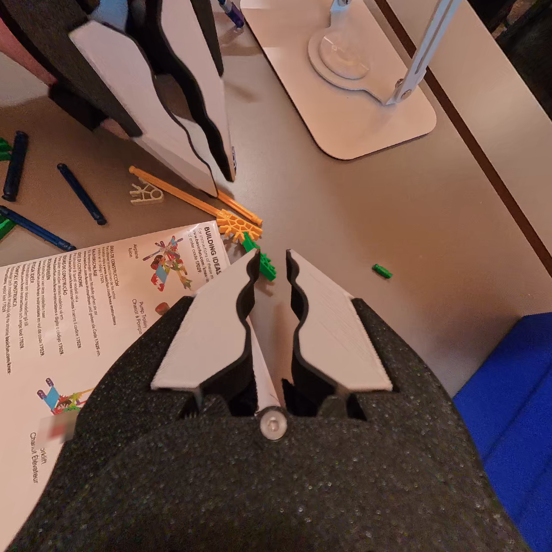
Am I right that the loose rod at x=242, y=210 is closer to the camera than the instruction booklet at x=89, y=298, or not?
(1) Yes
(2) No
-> 2
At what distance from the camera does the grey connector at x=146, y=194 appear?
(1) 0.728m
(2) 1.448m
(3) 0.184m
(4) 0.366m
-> 3
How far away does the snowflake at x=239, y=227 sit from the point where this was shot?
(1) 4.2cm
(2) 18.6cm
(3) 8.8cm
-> 2
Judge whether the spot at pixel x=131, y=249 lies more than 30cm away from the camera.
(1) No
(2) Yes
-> 1
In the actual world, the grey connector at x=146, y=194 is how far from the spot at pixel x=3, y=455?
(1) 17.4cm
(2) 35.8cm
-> 1
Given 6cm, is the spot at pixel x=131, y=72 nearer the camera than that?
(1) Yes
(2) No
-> 2
